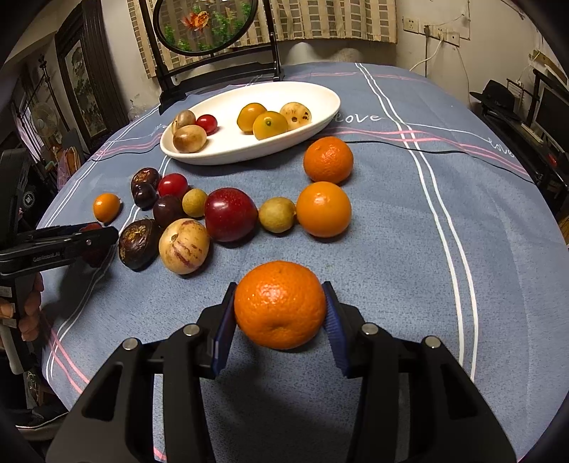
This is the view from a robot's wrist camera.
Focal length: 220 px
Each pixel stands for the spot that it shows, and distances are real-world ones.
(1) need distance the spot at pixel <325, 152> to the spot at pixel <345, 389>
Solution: 17cm
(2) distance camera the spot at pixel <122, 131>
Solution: 44cm
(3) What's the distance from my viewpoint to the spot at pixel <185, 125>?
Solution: 26cm
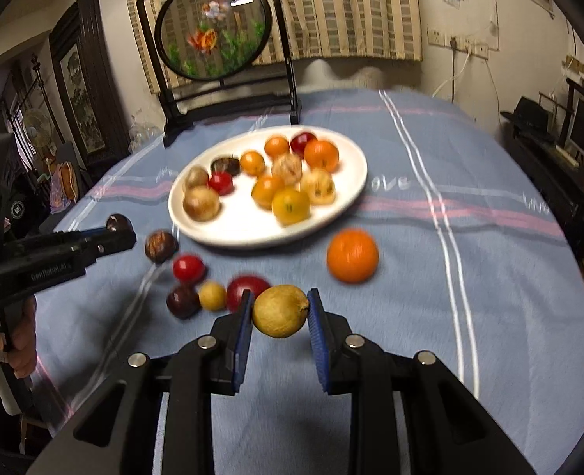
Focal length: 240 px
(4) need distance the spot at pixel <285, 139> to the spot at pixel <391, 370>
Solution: 33cm
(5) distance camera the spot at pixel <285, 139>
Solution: 33cm
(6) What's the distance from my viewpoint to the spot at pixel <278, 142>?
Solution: 33cm
